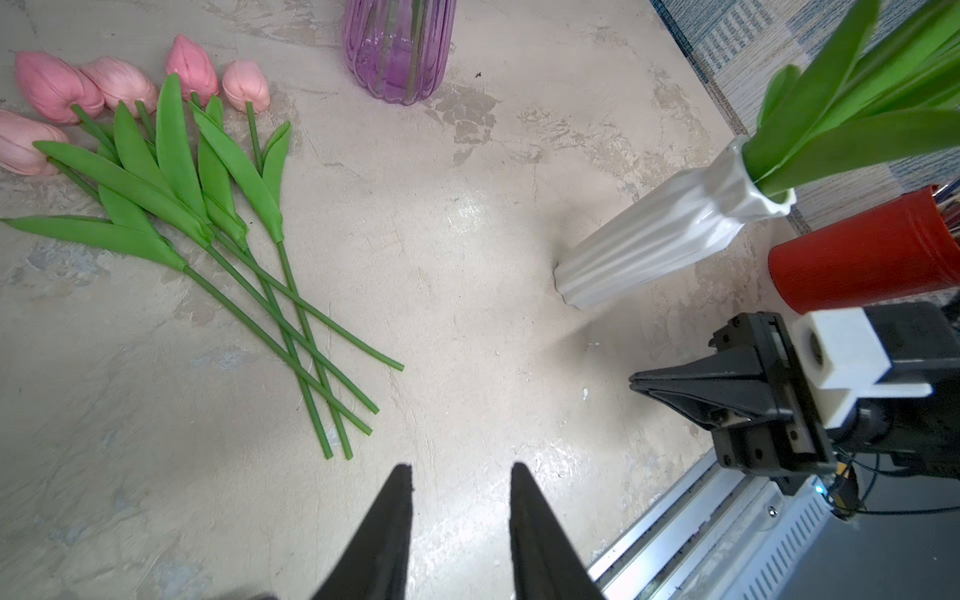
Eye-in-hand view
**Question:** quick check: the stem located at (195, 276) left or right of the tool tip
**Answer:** Left.

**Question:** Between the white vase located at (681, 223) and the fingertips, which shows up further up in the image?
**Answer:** The white vase located at (681, 223).

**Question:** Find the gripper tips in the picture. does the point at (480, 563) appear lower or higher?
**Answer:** Lower.

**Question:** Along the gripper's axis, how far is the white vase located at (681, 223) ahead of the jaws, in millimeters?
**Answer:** 157 millimeters.

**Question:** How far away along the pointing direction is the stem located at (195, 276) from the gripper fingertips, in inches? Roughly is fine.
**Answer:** 6 inches.

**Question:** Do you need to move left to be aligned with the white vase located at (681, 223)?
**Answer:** No.

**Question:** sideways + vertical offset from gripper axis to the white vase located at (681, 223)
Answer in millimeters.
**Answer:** Right 146 millimeters, up 24 millimeters.

